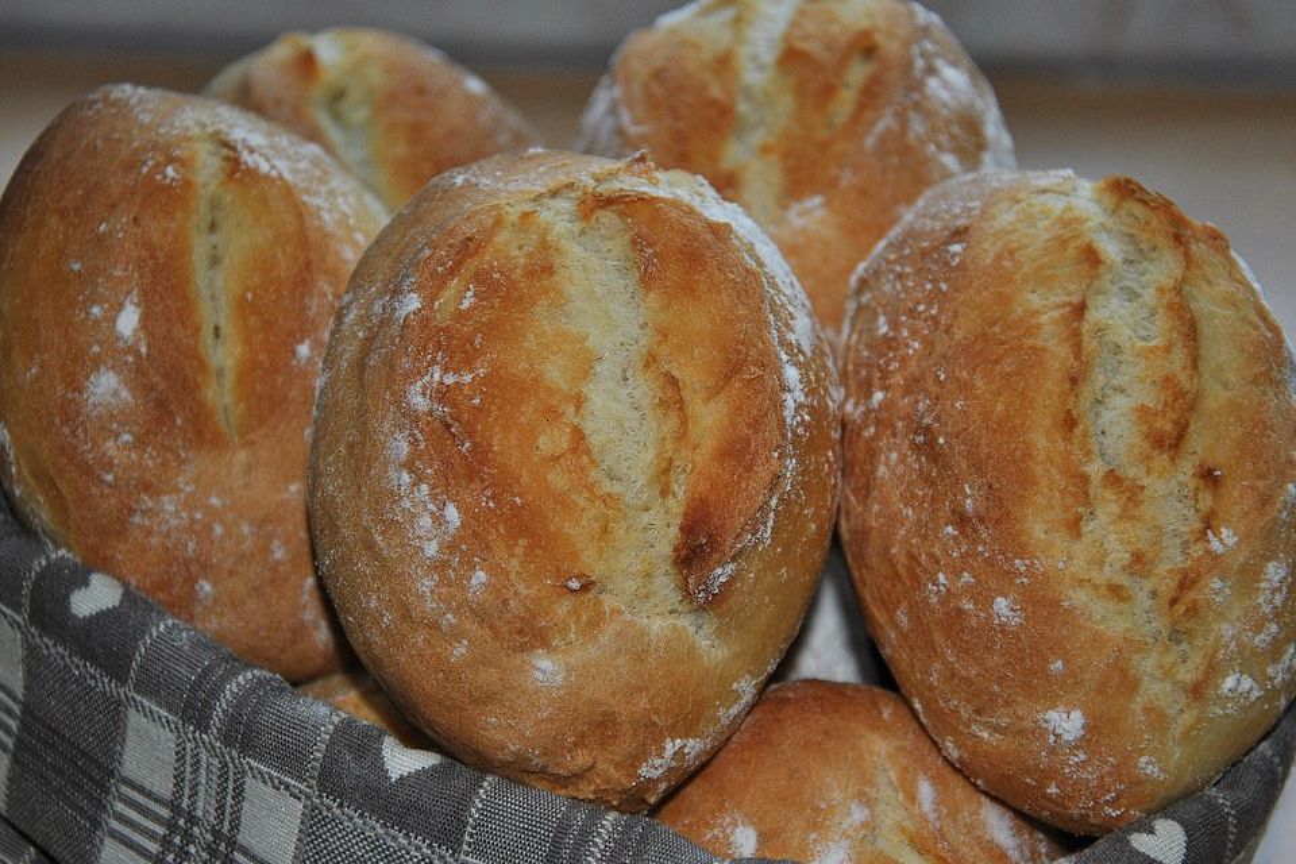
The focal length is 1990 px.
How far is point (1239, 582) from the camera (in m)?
0.309
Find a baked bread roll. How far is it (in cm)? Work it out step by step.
Pixel: (574, 466)
Opposite edges: (558, 153), (585, 795)
Size in the image = sqrt((585 - 558)**2 + (795 - 153)**2) = 643 px
Actual size ~ 10.0 cm
Depth = focal length * actual size / size in the image = 1990 * 10.0 / 643 = 30.9 cm
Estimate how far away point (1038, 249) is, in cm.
32.3
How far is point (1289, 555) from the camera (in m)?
0.312
